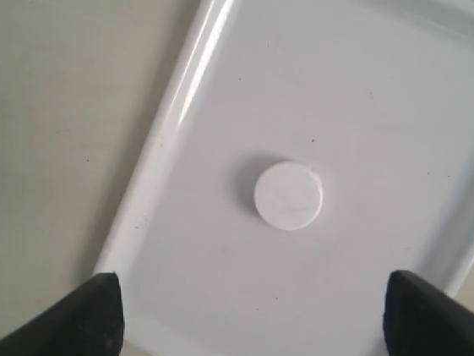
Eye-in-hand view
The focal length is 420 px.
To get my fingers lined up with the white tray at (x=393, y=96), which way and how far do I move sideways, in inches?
right: 3.2 inches

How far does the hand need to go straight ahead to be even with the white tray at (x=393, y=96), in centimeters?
13.7 centimeters

